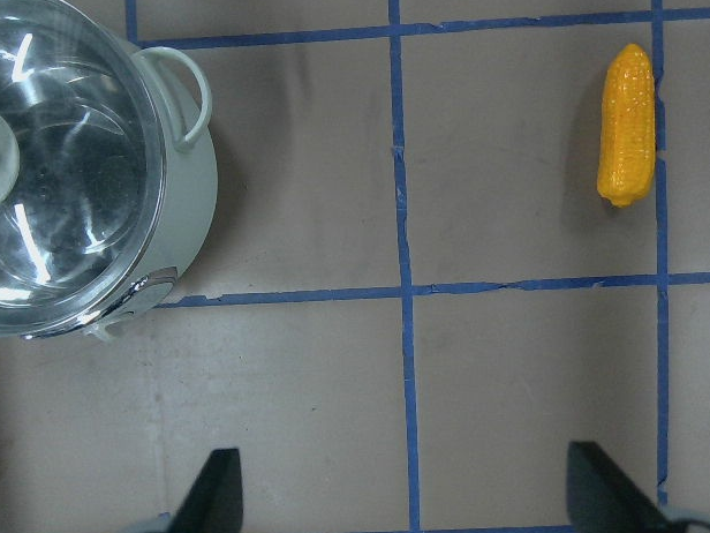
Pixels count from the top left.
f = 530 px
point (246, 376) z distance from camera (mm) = 512
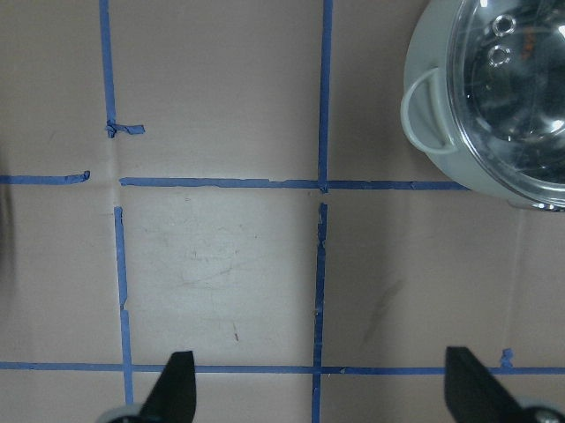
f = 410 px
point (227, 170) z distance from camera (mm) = 469
